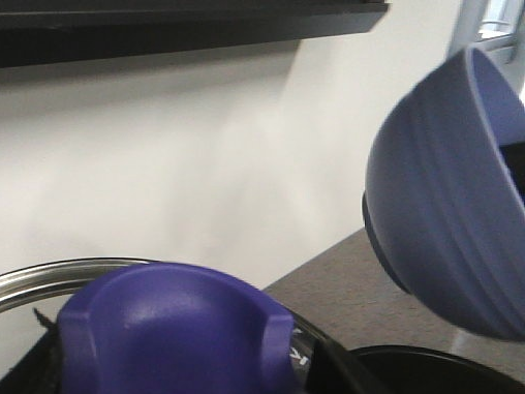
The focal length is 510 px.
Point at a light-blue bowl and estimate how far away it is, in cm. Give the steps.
Pixel: (445, 211)
Edge pixels: (443, 64), (443, 317)
Apparent span = 317 - 64 = 253 px
Physical span: about 11.2 cm
Distance from the camera = focal length * physical span / apparent span = 510 * 11.2 / 253 = 22.6 cm
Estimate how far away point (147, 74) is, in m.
0.35
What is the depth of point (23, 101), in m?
0.29
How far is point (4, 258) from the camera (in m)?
0.33
